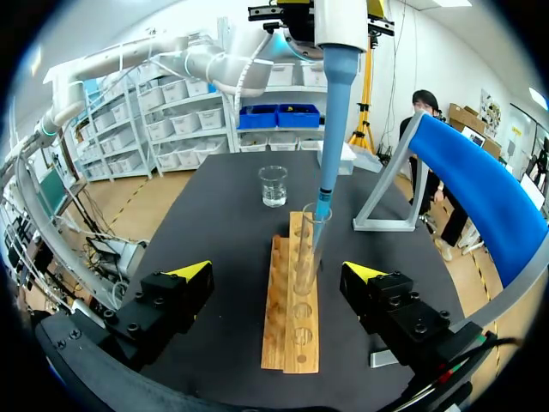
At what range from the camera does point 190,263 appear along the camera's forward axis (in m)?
0.32

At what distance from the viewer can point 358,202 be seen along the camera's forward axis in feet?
1.45

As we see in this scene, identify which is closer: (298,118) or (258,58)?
(258,58)

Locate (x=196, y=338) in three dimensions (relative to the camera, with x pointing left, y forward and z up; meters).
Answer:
(0.127, 0.200, -0.217)

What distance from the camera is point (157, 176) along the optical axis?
2171 mm

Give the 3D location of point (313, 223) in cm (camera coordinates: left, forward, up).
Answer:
(-2.4, 12.2, -1.6)

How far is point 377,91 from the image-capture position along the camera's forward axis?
1.78 metres

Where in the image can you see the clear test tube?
(308,249)

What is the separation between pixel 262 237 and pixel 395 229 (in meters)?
0.30

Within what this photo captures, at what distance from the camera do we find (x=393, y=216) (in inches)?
15.39

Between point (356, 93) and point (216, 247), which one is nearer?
point (216, 247)

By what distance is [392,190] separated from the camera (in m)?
0.48

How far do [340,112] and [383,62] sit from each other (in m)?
2.59

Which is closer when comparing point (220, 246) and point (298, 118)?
point (220, 246)

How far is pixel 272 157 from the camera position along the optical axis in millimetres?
663

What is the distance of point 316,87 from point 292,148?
0.73 m

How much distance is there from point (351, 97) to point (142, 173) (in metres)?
3.09

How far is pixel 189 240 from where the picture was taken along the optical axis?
362 mm
